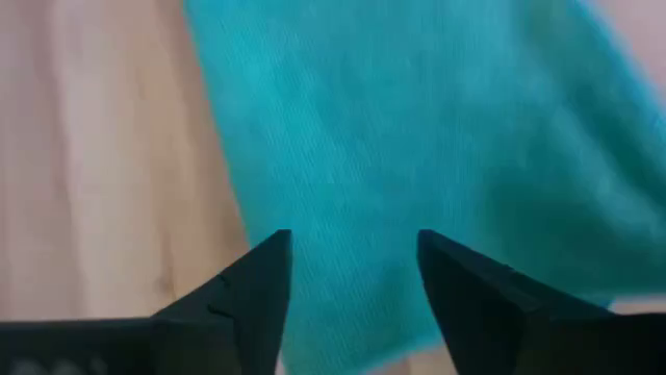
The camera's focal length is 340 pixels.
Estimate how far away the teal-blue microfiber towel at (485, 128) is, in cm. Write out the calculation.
Physical size ≈ 15.3 cm
Opposite edges: (237, 195), (644, 86)
Apparent size = √((644 - 237)² + (195 - 86)²) = 421 px
Distance from the camera = focal length · physical size / apparent size = 340 · 15.3 / 421 = 12.4 cm
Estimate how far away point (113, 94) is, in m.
0.167
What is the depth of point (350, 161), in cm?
13.4
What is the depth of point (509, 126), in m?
0.124
